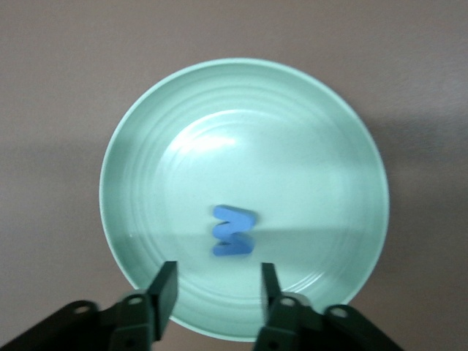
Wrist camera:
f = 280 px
Input: Which way should you move, and how far in each direction, so you point directly at the pale mint-green round plate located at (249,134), in mm? Digits only. Count left and down as positive.
Output: -20, -90
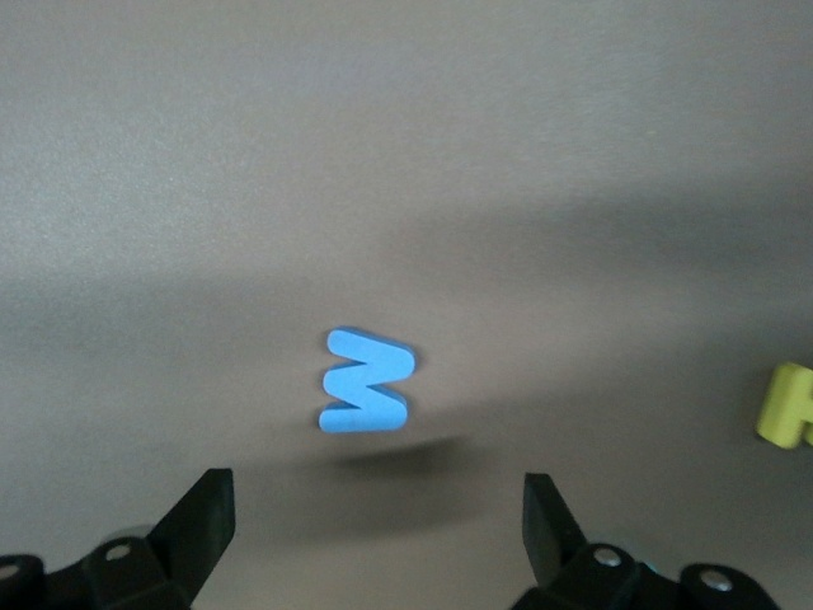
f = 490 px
Input: Which way should you move, and how far in each direction, so you point directly at the blue zigzag letter, in mm? Digits only. Count left and down as positive.
Output: +4, -25
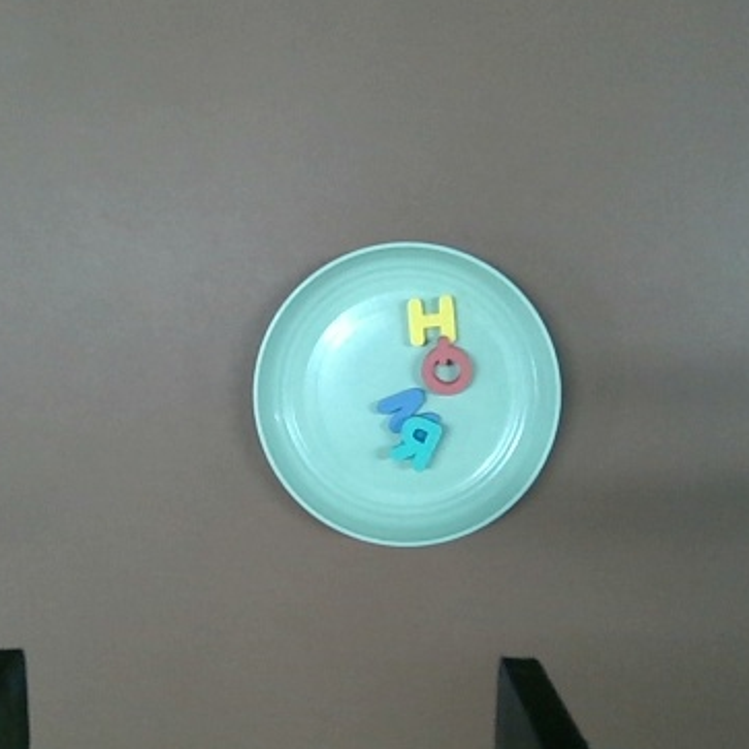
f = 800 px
Input: Which way should you move, and how far in each direction, so you point directly at the pale mint-green round plate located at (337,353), in mm? Digits only. Use signs: + is left and down.
Output: -25, -56
